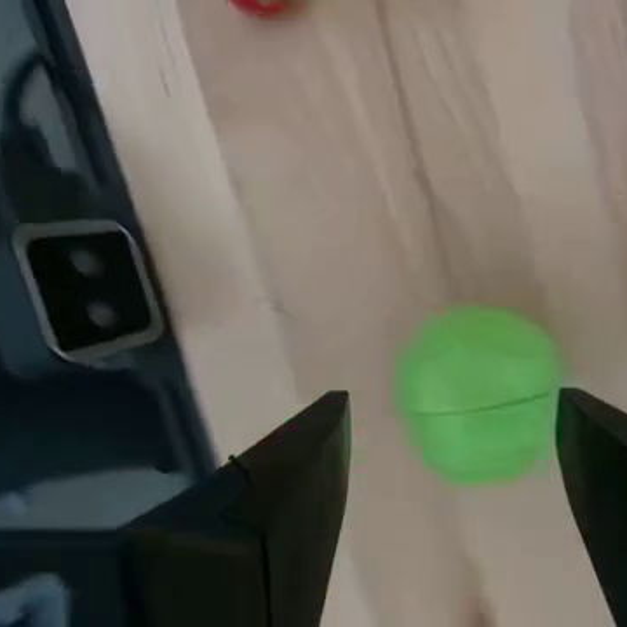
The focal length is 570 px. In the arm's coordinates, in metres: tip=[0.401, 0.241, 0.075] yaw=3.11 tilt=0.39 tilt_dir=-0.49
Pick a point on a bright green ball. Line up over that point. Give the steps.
Bright green ball: pixel (478, 373)
Where the gripper would land: (489, 363)
Error right in the picture ≈ -0.003 m
Error up in the picture ≈ -0.003 m
Picture right, in the arm's axes = (cos(yaw), sin(yaw)) = (cos(3.11), sin(3.11)) = (-1.000, 0.032)
Picture up, in the arm's axes = (-sin(yaw), cos(yaw)) = (-0.032, -1.000)
Move = error right × picture right + error up × picture up = -0.003 × (-1.000, 0.032) + (-0.003) × (-0.032, -1.000) = (0.003, 0.003) m
New position = tip + move = (0.401, 0.241) + (0.003, 0.003) = (0.404, 0.244) m
Length of the move = √(0.003² + 0.003²) = 0.004 m
Lined up to begin with (within 0.02 m)? 0.004 < 0.02, so yes
